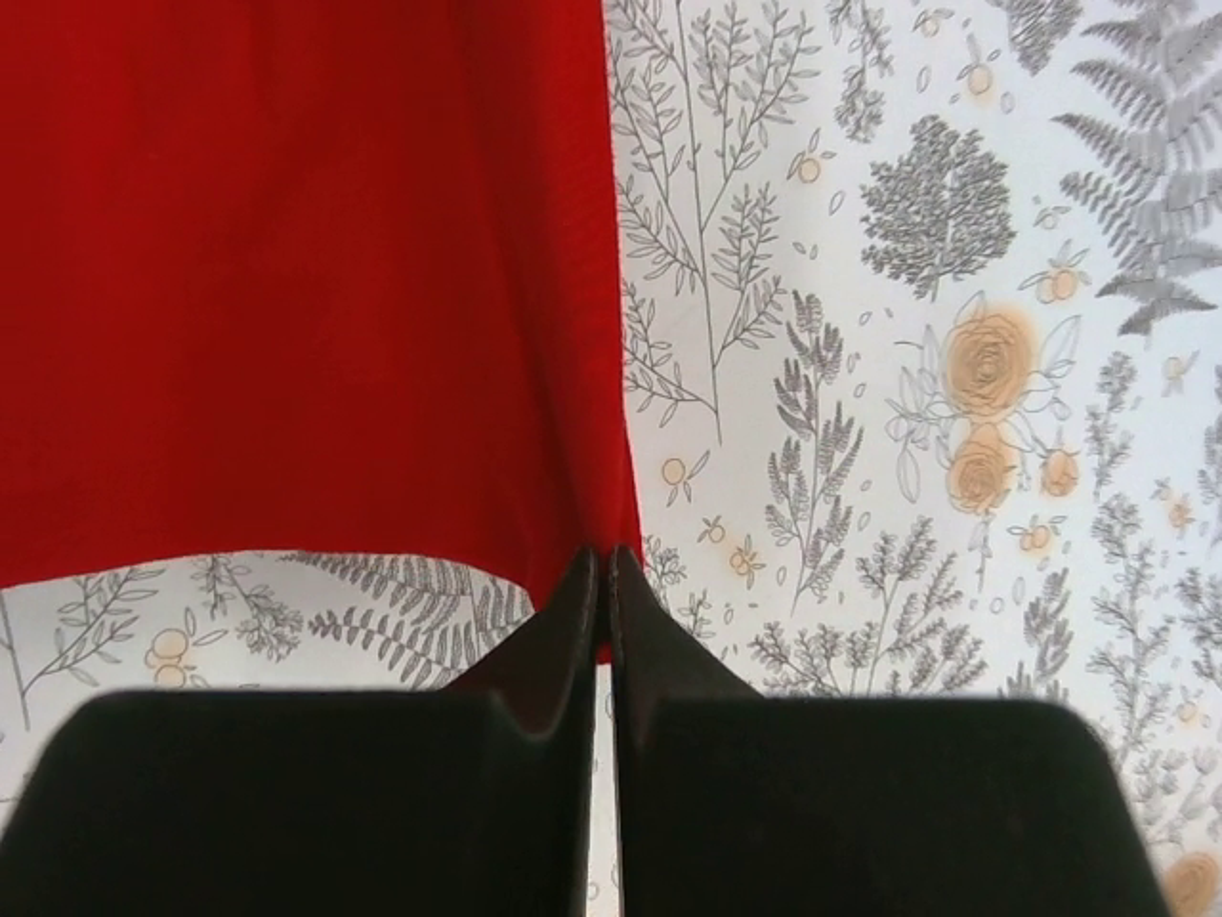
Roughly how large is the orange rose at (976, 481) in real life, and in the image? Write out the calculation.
Actual size ≈ 3.0 cm
Endpoints: (961, 508), (1002, 440)
Size in the image = sqrt((1002 - 961)^2 + (508 - 440)^2) = 79 px
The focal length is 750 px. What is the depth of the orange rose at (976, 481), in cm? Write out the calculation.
Distance = focal length * actual size / size in the image = 750 * 3.0 / 79 = 28.5 cm
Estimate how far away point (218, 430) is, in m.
0.187
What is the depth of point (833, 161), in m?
0.244
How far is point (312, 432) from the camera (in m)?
0.192
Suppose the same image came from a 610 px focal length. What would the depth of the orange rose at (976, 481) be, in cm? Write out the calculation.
Distance = focal length * actual size / size in the image = 610 * 3.0 / 79 = 23.2 cm
